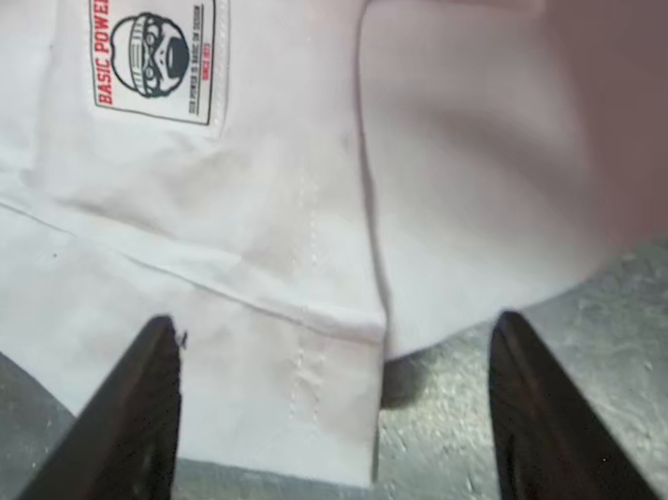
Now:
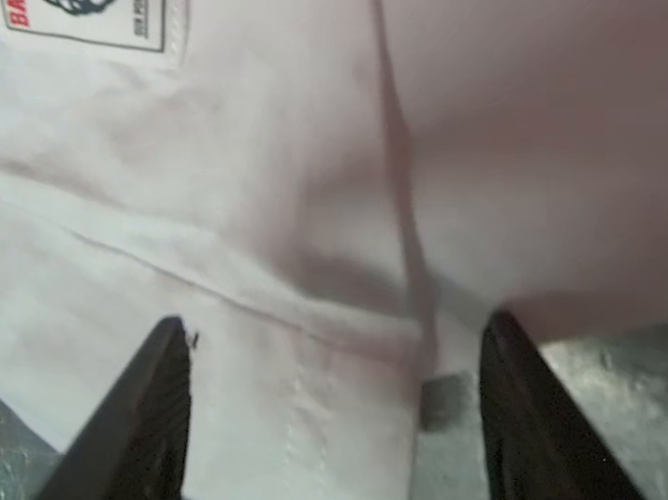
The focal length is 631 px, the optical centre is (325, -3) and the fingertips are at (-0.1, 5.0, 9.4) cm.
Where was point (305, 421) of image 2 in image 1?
[304, 387]
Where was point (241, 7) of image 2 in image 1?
[265, 96]
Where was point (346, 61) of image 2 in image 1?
[337, 137]
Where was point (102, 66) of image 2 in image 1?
[163, 134]
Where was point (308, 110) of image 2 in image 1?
[310, 169]
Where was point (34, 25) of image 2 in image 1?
[116, 104]
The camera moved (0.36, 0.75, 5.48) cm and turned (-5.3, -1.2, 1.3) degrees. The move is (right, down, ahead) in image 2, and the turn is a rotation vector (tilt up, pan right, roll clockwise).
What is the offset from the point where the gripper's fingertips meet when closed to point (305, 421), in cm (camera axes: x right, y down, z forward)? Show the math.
In image 1: (304, 387)
Lens distortion: small
With the camera's turn undone = (304, 387) rotated by (5.3, 1.2, -1.3) degrees = (326, 311)
Shift in y = 311 − 421 = -110 px
Pixels from centre = 311 − (-3) = 314 px
Depth = (focal length × move down − pixels from centre × move ahead) ÷ shift = (631 × 0.75 − 314 × 5.48) ÷ (-110) = (473.25 − 1720.72) ÷ (-110) = -1247.47 ÷ (-110) = 11.3 cm
Right of the camera ≈ -0.4 cm
Down from the camera ≈ 7.1 cm
Offset = (right, down, depth) − fingertips = (-0.4, 7.1, 11.3) − (-0.1, 5.0, 9.4) = (-0.3, 2.1, 1.9) cm
Would the fingertips close on that exact spot? no
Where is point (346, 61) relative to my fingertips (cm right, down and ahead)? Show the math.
In image 1: (337, 137)
Lens distortion: small, but non-square pixels can throw off triangulation
Depth by eye ≈ 10.2 cm
Right of the camera = (x − centre x) × depth ÷ focal length = (346 − 325) × 10.2 ÷ 631 = 0.3 cm
Down from the camera = (y − centre y) × depth ÷ focal length = (61 − (-3)) × 10.2 ÷ 631 = 1.0 cm
Offset = (right, down, depth) − fingertips = (0.3, 1.0, 10.2) − (-0.1, 5.0, 9.4) = (0.4, -4.0, 0.8) cm
Would the fingertips close on that exact spot? no
